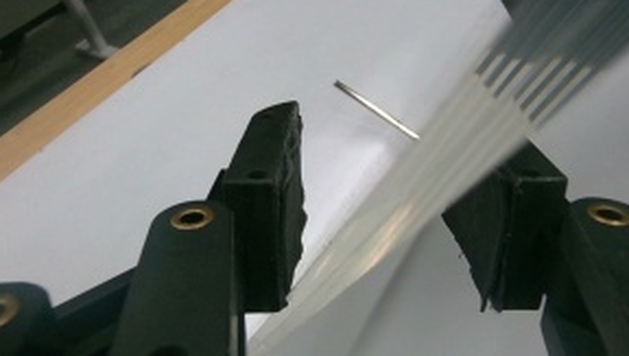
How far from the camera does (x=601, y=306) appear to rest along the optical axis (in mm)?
60

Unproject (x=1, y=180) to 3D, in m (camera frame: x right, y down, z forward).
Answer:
(-0.306, 0.002, 0.483)

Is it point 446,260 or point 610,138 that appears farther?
point 610,138

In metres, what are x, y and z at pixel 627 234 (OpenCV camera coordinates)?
(0.046, 0.008, 0.066)

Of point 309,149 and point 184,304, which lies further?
point 309,149

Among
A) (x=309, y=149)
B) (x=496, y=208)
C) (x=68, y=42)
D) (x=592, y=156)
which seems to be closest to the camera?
(x=496, y=208)

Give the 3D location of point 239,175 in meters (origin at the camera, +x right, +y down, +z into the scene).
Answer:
(-0.013, 0.000, 0.086)

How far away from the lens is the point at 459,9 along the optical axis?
513 millimetres

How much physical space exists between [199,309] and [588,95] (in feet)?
1.377

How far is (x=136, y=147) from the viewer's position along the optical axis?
448 millimetres

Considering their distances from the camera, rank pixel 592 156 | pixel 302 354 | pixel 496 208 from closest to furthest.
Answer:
pixel 496 208
pixel 302 354
pixel 592 156

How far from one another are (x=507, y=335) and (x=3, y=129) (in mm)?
1895

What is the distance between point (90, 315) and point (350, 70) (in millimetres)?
424

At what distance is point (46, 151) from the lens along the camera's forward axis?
468mm

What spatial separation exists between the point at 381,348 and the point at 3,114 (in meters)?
1.930

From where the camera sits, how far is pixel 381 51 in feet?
1.591

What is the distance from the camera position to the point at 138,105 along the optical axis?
0.492 m

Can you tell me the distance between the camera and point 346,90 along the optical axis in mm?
444

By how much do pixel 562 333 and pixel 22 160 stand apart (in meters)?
0.540

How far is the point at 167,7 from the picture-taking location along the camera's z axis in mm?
2145

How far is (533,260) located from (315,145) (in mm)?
332

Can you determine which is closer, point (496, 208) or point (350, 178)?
point (496, 208)

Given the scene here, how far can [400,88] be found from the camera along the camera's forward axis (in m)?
0.439
